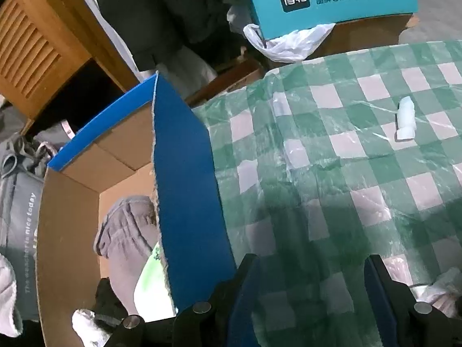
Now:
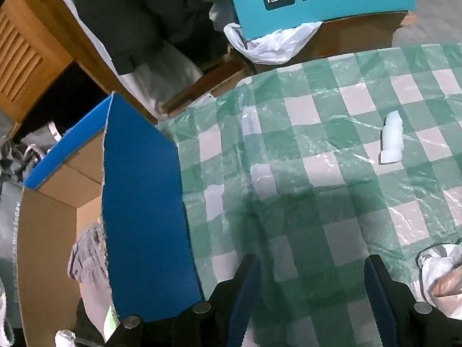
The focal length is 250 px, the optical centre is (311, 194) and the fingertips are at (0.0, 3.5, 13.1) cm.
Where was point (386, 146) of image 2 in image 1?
[401, 126]
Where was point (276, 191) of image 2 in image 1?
[308, 161]
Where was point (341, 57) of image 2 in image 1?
[357, 52]
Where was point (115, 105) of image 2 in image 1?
[160, 82]
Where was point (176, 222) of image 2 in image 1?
[211, 196]
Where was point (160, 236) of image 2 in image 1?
[199, 206]
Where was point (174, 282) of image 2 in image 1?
[210, 249]
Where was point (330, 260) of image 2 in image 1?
[357, 222]
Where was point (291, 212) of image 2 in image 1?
[321, 180]
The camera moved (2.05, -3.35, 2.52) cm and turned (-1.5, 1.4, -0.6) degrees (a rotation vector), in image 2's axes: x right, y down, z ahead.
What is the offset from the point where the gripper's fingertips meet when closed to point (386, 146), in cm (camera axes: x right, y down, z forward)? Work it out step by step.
In image 1: (401, 126)
Lens distortion: too large to triangulate
Depth by eye ~ 22.2 cm
Right of the camera ~ 7.1 cm
Down from the camera ~ -4.5 cm
From the fingertips = (right, down, depth) - fingertips = (7.1, -4.5, 22.2) - (0.0, 3.5, 13.1) = (7.1, -8.0, 9.1) cm
Between the fingers? no
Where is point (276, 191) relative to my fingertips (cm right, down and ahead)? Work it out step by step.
In image 1: (308, 161)
Lens distortion: small
With the camera's turn undone = (308, 161) rotated by (1.5, -1.4, 0.6) degrees = (302, 154)
Disparity in y = 154 - 191 = -37 px
Pixels from centre = 154 - 194 = -40 px
Depth = (focal length * move down - pixels from centre * move ahead) / disparity = (250 * (-3.35) - (-40) * 2.52) / (-37) = (-837.5 - (-100.8)) / (-37) = -736.7 / (-37) = 19.9 cm
Right of the camera = (x - centre x) * depth / focal length = (276 - 311) * 19.9 / 250 = -2.8 cm
Down from the camera = (y - centre y) * depth / focal length = (191 - 194) * 19.9 / 250 = -0.2 cm
From the fingertips = (right, down, depth) - fingertips = (-2.8, -0.2, 19.9) - (0.0, 3.5, 13.1) = (-2.8, -3.7, 6.8) cm
Between the fingers? no
